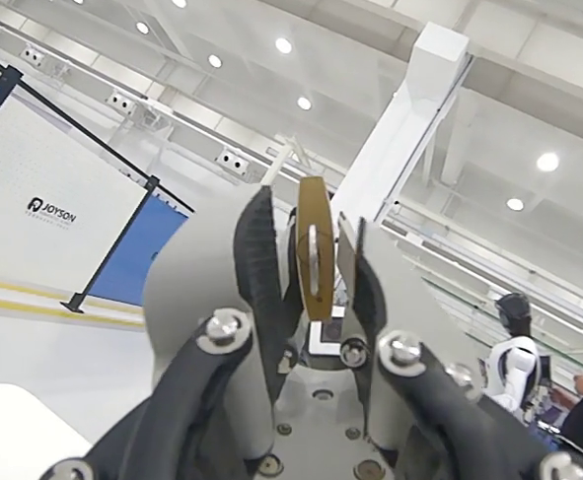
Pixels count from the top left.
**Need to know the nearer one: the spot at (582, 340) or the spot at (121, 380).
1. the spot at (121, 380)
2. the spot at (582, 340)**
1.

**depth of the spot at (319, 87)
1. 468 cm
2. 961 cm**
2.

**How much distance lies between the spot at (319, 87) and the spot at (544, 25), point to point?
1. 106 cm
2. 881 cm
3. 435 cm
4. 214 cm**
3.

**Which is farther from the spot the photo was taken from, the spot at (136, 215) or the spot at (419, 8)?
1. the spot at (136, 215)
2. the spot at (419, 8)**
2.

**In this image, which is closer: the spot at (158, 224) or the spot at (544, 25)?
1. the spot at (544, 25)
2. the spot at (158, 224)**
2.

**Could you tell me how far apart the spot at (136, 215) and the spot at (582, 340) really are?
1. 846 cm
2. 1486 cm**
1.

